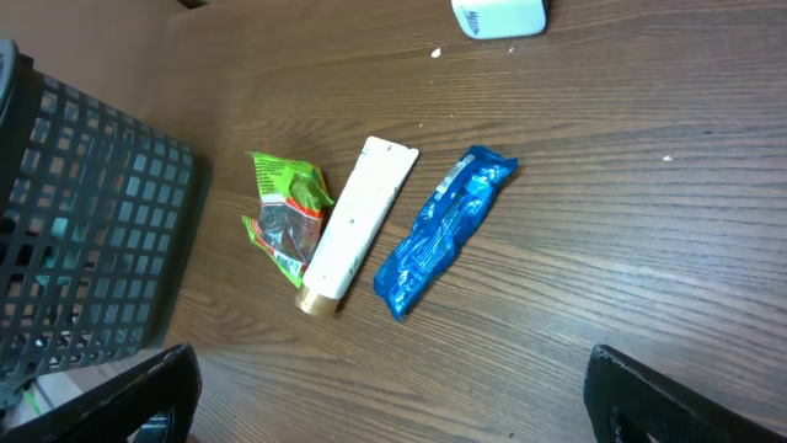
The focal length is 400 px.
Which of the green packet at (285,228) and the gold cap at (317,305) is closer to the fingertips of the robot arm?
the gold cap
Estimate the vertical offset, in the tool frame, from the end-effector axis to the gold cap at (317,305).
197 mm down
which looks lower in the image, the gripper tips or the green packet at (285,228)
the gripper tips
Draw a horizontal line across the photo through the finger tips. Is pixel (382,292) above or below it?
above
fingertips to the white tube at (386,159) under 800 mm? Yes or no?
yes
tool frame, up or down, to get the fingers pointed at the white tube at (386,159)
down
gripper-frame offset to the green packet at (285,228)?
130 mm to the left, then 142 mm down, then 368 mm forward
